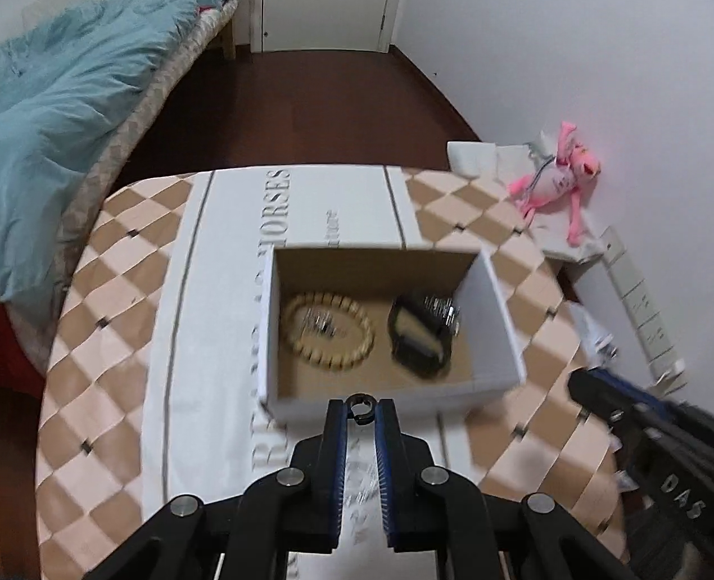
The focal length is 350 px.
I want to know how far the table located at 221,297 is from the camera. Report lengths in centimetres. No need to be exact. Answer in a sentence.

The estimated depth of the table located at 221,297 from the camera is 31 cm.

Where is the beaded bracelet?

In the open box

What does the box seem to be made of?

Cardboard

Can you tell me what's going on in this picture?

A black gripper holds a small dark ring in front of an open box of bracelet-like items on a checkered table, with a bed and a pink plush toy nearby.

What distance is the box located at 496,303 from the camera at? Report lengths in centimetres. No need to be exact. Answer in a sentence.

By my estimate, the box located at 496,303 is 26 cm from the camera.

